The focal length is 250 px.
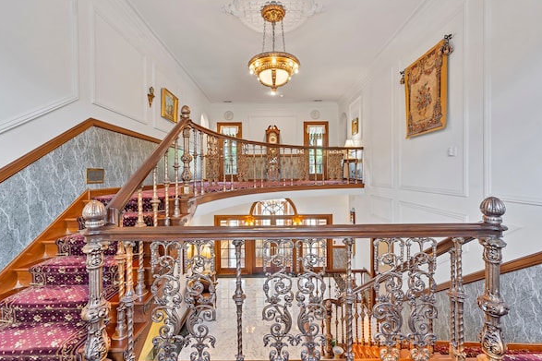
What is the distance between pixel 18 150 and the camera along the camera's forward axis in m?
2.13

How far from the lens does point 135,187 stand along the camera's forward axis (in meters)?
1.64

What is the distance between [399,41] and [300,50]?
1.69 metres

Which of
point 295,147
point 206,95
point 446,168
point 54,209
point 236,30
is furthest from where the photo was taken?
point 206,95

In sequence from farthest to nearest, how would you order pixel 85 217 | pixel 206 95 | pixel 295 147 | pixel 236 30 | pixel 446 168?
pixel 206 95 → pixel 295 147 → pixel 236 30 → pixel 446 168 → pixel 85 217

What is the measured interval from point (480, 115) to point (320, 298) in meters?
2.56

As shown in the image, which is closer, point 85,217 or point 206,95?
point 85,217

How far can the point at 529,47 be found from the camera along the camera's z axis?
2.04m

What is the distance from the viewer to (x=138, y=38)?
12.7 feet

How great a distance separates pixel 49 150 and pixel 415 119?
4505mm

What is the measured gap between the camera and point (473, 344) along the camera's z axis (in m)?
2.04

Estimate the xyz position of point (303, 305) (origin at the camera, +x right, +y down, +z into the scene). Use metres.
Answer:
(0.18, 0.68, 1.38)

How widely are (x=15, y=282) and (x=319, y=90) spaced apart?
22.9 feet

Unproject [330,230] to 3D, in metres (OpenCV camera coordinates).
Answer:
(0.31, 0.26, 1.32)

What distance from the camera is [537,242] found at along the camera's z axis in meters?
2.07

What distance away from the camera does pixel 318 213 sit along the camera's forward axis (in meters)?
7.92

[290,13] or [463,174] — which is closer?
[463,174]

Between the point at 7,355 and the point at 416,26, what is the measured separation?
5403 mm

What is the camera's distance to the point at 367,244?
587cm

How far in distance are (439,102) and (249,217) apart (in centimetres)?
592

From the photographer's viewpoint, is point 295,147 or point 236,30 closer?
point 236,30

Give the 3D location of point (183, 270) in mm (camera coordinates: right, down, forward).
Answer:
(-509, 519, 1454)

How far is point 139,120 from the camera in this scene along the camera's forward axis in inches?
158
